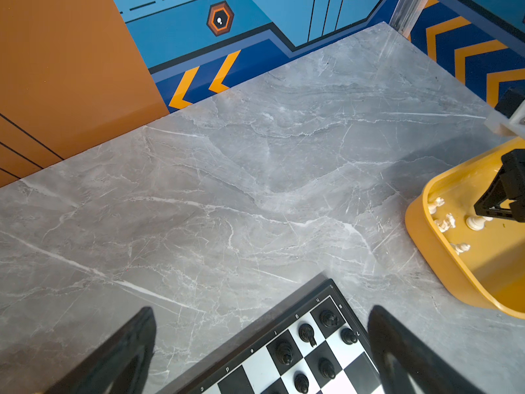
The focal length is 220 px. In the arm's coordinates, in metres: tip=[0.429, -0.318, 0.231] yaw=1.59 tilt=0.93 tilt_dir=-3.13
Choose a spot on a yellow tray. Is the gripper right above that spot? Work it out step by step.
Yellow tray: at (520, 271)
Spot straight below the gripper: (260, 315)
Offset right in the picture ≈ 0.355 m
Offset up in the picture ≈ 0.046 m
Picture right, in the arm's axes = (cos(yaw), sin(yaw)) = (cos(1.59), sin(1.59)) = (-0.019, 1.000)
Picture up, in the arm's axes = (-sin(yaw), cos(yaw)) = (-1.000, -0.019)
Move = offset right × picture right + offset up × picture up = 0.355 × (-0.019, 1.000) + 0.046 × (-1.000, -0.019) = (-0.053, 0.354) m
Target = tip + move = (0.429, -0.318) + (-0.053, 0.354) = (0.376, 0.036) m
Length of the move = √((-0.053)² + 0.354²) = 0.358 m
Lined up (within 0.02 m)? 0.358 ≥ 0.02, so no
